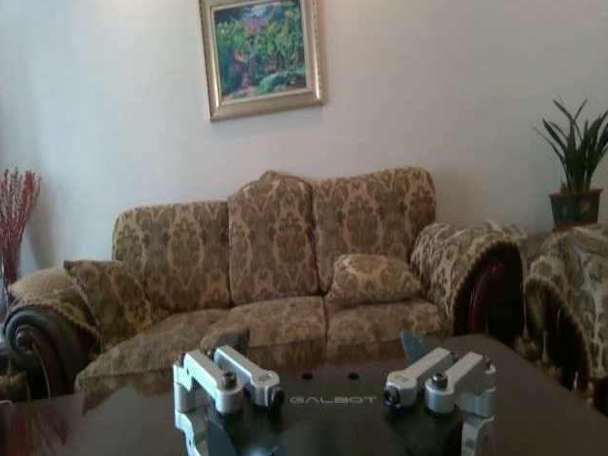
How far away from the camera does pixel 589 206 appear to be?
1.872m

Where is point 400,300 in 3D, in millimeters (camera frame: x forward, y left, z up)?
(1425, -443, -249)

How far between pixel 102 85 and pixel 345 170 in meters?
1.764

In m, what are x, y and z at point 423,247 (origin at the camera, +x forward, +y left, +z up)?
(1.694, -0.647, -0.080)

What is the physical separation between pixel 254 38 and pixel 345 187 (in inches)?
40.16

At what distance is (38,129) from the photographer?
2260 millimetres

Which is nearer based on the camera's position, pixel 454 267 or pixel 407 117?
pixel 454 267

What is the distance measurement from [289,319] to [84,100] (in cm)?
197.0

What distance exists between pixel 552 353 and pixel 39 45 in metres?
3.290

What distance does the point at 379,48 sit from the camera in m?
2.145

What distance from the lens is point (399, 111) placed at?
2.151 meters

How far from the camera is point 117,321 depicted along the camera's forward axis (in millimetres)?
1526

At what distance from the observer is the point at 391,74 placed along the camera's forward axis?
7.044 ft

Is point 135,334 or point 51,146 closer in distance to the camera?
point 135,334

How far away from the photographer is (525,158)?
2.114 metres

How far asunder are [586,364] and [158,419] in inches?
50.74

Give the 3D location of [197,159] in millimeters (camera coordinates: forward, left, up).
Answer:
(2222, 751, 360)

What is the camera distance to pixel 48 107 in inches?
88.53

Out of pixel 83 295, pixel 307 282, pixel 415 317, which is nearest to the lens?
pixel 415 317

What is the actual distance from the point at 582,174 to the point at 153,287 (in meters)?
2.659

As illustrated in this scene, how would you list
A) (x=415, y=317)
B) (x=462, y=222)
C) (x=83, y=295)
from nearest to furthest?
(x=415, y=317), (x=83, y=295), (x=462, y=222)

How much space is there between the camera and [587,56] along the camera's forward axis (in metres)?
2.082

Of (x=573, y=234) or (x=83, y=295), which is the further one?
(x=83, y=295)
